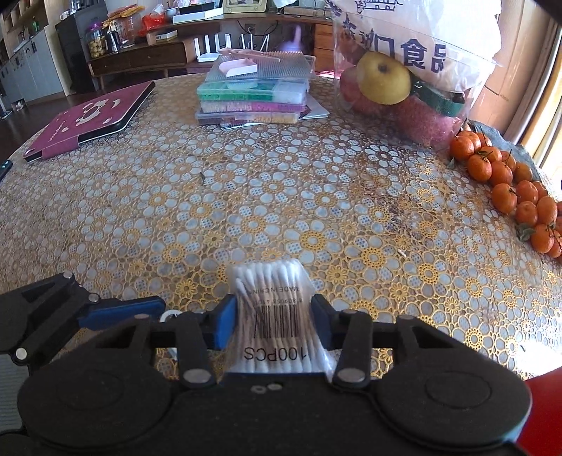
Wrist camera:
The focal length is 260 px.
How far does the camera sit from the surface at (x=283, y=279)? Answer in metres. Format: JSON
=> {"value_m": 0.140}
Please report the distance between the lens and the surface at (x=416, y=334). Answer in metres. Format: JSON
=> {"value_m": 0.077}
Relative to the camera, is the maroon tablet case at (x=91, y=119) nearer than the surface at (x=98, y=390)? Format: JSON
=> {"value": false}
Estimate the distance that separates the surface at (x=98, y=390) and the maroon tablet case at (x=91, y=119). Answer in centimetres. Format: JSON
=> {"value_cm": 44.1}
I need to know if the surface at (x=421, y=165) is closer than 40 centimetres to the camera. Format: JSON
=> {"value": true}
